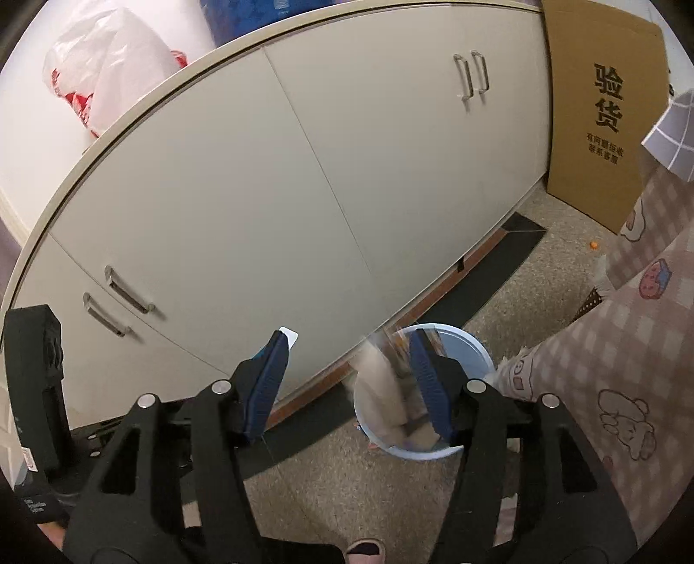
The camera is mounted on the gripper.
Who is nearer to the camera, the surface at (326, 431) or the surface at (258, 378)?
Answer: surface at (258, 378)
Please identify which of the surface at (276, 469) and the surface at (294, 235) is nearest the camera.
Answer: surface at (294, 235)
Find the distance between the surface at (350, 346) and the camera. Use mm.
Answer: 692
Not the pixel distance, the real one: how far is the surface at (258, 378) from the surface at (350, 346) (mm)?
Answer: 633
What's the distance from my viewpoint to the surface at (570, 212) (mm)?
Answer: 773
From the camera, how far is the surface at (278, 132) (mm)?
Answer: 315
Could you tell me how far apart the surface at (276, 469) and the surface at (294, 235) really are (mm)?
Answer: 680
